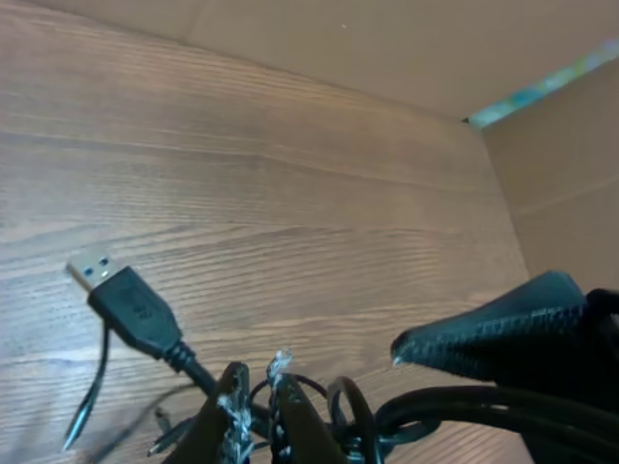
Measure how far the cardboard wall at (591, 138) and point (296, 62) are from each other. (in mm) 604mm
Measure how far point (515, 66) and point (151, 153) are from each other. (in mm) 688mm
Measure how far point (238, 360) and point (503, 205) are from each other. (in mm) 750mm
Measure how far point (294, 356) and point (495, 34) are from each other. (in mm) 592mm
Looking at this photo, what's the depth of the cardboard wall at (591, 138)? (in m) About 0.887m.
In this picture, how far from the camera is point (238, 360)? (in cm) About 47.2cm.
